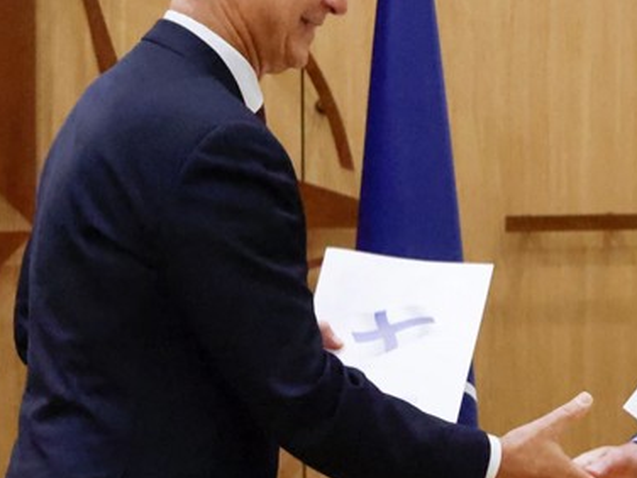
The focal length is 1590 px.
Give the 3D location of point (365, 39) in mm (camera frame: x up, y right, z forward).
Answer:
(477, 112, 3813)

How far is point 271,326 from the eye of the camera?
1983 millimetres

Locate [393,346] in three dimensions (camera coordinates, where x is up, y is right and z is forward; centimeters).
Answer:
(-16, 11, 239)

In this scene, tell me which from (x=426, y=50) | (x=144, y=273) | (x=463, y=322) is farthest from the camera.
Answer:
(x=426, y=50)

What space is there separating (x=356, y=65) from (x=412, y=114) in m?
0.61

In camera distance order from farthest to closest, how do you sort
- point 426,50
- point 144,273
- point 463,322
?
point 426,50 → point 463,322 → point 144,273

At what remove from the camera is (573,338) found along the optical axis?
383 cm

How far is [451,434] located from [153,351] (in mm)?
435

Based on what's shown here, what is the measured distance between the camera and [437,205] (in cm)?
321

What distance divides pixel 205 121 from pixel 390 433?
18.8 inches

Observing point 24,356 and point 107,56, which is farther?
point 107,56

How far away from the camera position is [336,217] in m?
3.78

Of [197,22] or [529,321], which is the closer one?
[197,22]

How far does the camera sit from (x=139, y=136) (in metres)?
2.01

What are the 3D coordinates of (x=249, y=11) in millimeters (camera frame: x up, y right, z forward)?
(317, -95, 2226)

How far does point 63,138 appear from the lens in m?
2.16

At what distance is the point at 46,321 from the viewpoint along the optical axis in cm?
205

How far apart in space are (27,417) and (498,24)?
2091 millimetres

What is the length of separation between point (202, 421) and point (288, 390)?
12 centimetres

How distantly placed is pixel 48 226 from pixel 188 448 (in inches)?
13.7

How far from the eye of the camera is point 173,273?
6.51ft

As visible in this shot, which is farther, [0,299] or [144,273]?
[0,299]

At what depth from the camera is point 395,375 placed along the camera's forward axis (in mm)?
2331
